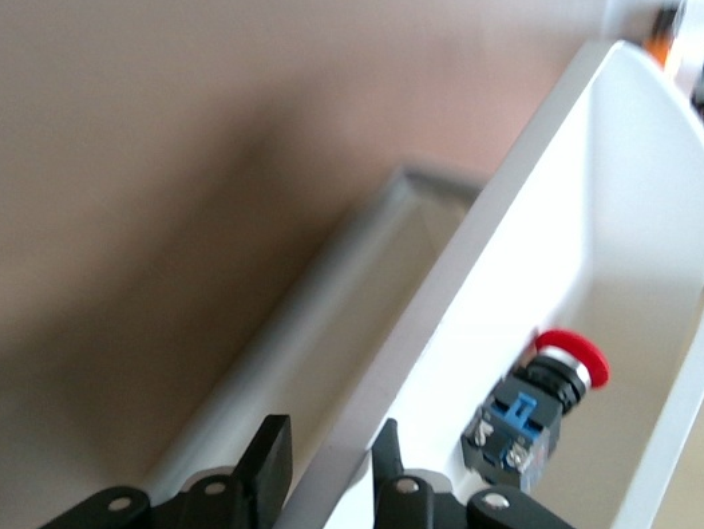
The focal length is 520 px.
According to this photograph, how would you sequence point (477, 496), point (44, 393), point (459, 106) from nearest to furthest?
point (477, 496) < point (44, 393) < point (459, 106)

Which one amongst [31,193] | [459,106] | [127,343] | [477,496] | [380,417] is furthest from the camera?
[459,106]

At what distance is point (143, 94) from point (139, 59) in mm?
14

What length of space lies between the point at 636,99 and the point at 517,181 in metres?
0.094

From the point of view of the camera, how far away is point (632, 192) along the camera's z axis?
0.261 m

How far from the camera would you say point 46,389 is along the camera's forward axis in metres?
0.239

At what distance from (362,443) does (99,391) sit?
0.585 ft

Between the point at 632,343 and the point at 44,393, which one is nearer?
the point at 44,393

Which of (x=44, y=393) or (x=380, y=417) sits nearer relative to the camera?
(x=380, y=417)

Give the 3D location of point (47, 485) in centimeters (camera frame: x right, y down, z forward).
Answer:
(-15.0, 10.9, 26.0)

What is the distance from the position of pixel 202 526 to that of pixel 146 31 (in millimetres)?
191

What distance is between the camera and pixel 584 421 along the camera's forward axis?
0.310 meters

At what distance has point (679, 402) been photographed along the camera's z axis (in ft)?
0.783

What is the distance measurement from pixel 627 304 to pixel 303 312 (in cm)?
19.8

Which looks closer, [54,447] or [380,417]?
[380,417]

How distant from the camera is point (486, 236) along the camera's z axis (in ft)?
0.544

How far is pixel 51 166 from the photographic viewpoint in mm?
204

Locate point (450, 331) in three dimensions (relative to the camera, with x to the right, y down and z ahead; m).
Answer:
(0.041, 0.028, 0.219)

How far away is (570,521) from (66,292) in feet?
0.914

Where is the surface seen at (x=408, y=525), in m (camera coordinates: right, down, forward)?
(0.011, 0.050, 0.100)

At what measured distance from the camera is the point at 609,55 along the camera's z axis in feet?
0.676

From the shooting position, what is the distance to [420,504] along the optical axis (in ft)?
0.364

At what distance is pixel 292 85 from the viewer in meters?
0.280
